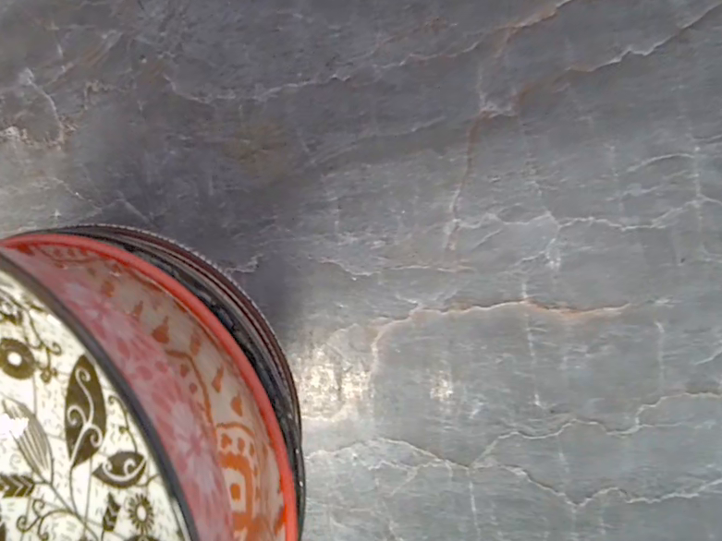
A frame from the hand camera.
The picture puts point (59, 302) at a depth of 9 cm.
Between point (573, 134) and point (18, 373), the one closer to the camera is point (18, 373).
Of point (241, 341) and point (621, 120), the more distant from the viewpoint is point (621, 120).
